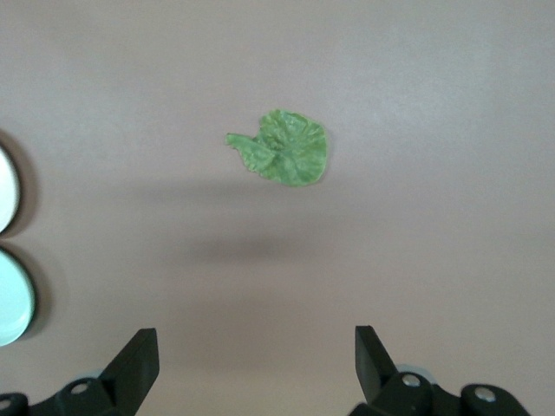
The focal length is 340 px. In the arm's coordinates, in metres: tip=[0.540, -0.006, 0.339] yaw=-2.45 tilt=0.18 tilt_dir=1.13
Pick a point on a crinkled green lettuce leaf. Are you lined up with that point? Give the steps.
Crinkled green lettuce leaf: pixel (286, 153)
Going straight down, the gripper lands at: (308, 205)
Gap right in the picture: about -0.031 m
Gap up in the picture: about 0.075 m
Picture right, in the arm's axes = (cos(yaw), sin(yaw)) = (cos(-2.45), sin(-2.45)) = (-0.770, -0.638)
Picture up, in the arm's axes = (-sin(yaw), cos(yaw)) = (0.638, -0.770)
Move = gap right * picture right + gap up * picture up = -0.031 * (-0.770, -0.638) + 0.075 * (0.638, -0.770) = (0.072, -0.038) m
Goal = tip + move = (0.540, -0.006) + (0.072, -0.038) = (0.612, -0.044) m
Length of the move = sqrt(0.072^2 + (-0.038)^2) = 0.081 m
Lined up (within 0.02 m)? 0.081 >= 0.02, so no
